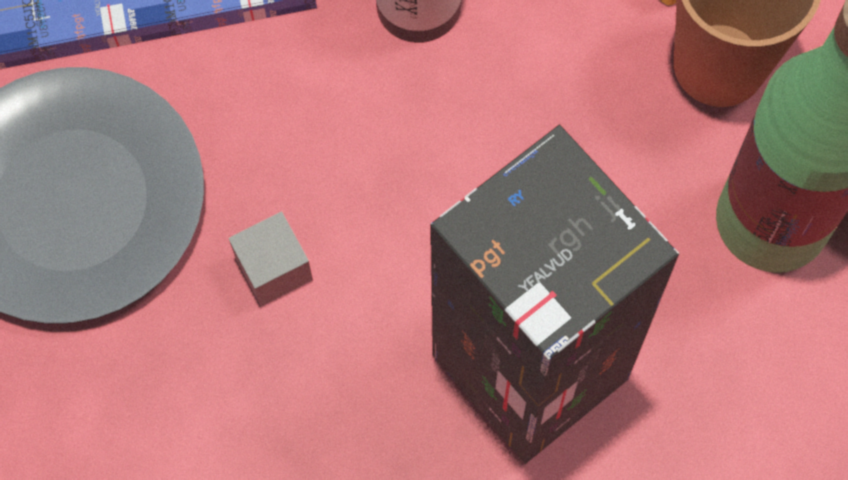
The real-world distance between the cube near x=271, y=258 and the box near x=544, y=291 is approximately 8.6 inches.
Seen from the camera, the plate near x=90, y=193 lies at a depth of 35.0 inches.
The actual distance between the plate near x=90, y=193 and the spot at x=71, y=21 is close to 3.8 inches.
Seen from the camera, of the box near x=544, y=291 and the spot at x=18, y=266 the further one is the spot at x=18, y=266.
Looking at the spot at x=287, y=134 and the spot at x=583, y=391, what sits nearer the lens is the spot at x=583, y=391.
